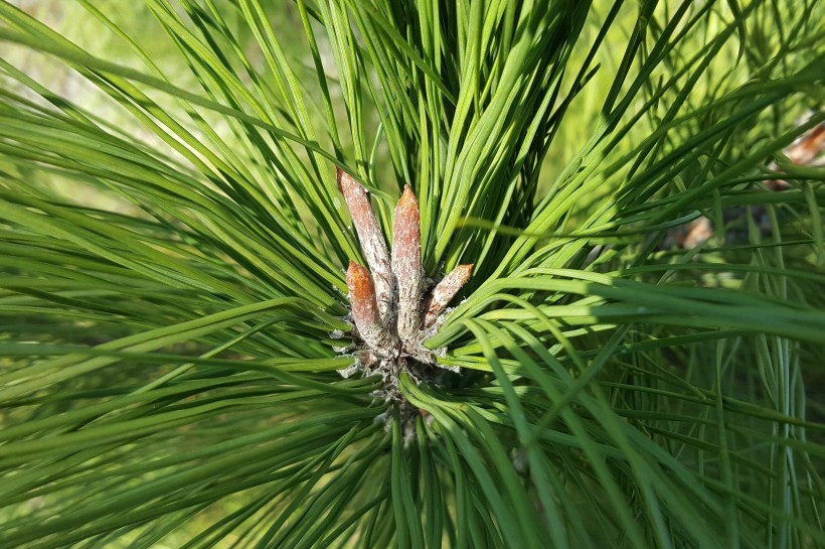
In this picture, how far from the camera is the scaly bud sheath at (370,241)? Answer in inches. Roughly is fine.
7
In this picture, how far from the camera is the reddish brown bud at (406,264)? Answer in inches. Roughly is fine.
7
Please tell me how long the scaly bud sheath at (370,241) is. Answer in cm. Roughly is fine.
3
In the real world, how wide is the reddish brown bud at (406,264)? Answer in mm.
6
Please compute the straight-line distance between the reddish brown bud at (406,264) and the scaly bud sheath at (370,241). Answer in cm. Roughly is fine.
1
